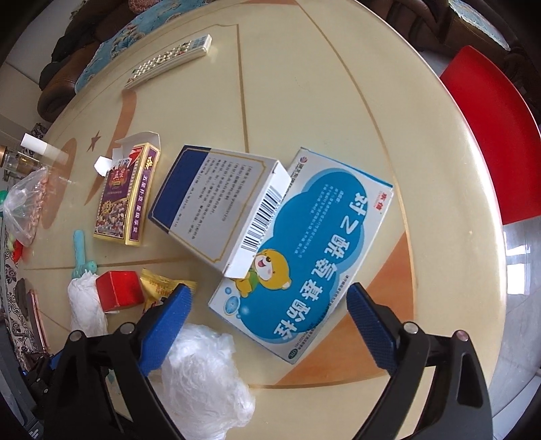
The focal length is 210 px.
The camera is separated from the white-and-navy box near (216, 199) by 4.3 inches.
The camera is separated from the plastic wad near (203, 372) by 3.4 inches.
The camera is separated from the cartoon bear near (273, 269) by 4.3 inches.
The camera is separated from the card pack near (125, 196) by 5.7 inches.
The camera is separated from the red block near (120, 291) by 5.0 inches.
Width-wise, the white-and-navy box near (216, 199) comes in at 2.4 inches.
